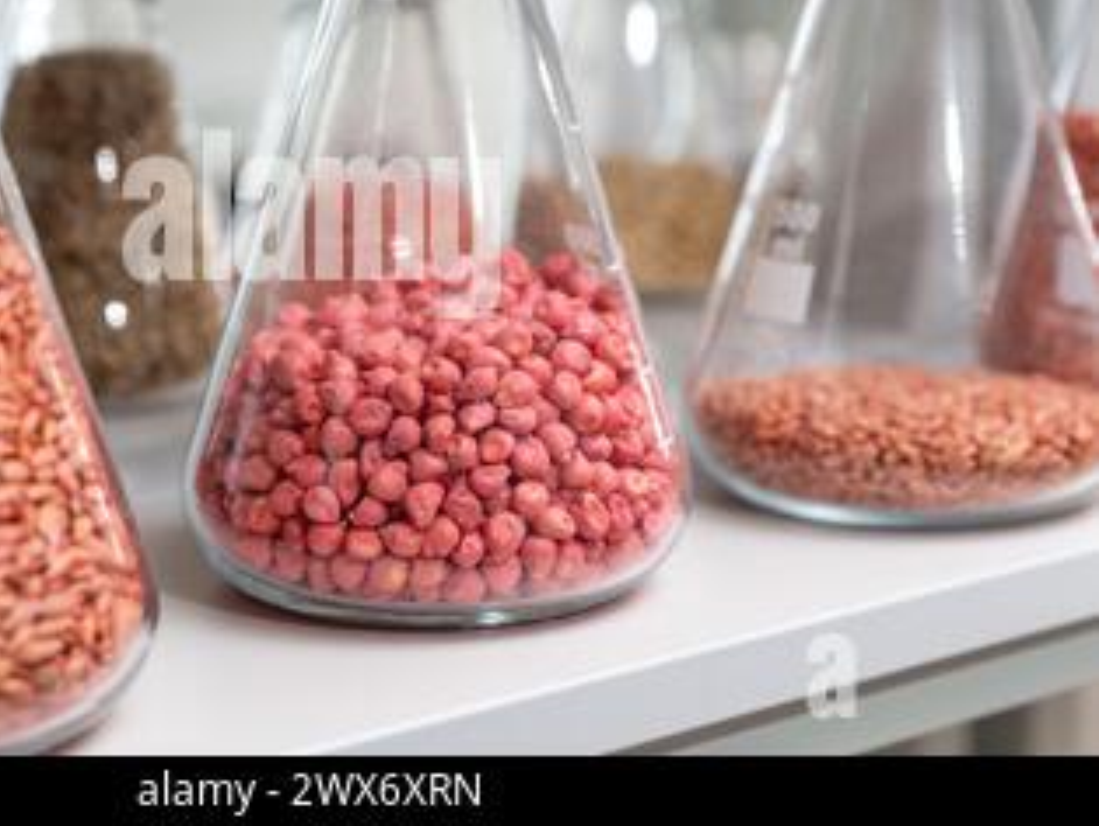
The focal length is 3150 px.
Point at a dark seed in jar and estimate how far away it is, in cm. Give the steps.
Position in the image: (96, 218)
Endpoints: (68, 54), (152, 390)
Size in the image = sqrt((152 - 68)^2 + (390 - 54)^2) = 346 px
Real size: about 8.6 cm
Distance = focal length * real size / size in the image = 3150 * 8.6 / 346 = 78.3 cm
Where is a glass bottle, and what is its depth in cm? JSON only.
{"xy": [110, 131], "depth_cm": 79.1}
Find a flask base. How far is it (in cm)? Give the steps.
Position in the image: (432, 614)
Endpoints: (225, 582), (666, 558)
Size in the image = sqrt((666 - 225)^2 + (582 - 558)^2) = 442 px
Real size: about 9.1 cm
Distance = focal length * real size / size in the image = 3150 * 9.1 / 442 = 64.9 cm
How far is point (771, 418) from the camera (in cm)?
71.4
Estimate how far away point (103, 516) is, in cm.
60.2
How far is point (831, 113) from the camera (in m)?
0.741
